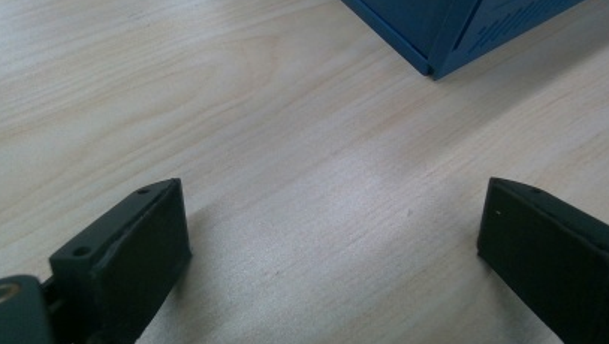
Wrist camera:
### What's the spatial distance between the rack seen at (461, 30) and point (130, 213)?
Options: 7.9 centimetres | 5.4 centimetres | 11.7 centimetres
11.7 centimetres

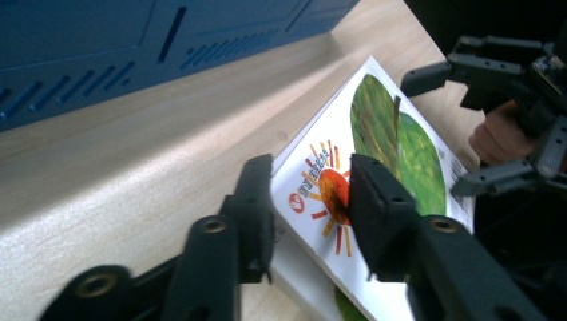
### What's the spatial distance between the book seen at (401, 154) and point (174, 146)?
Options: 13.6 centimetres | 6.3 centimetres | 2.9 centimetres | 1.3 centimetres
13.6 centimetres

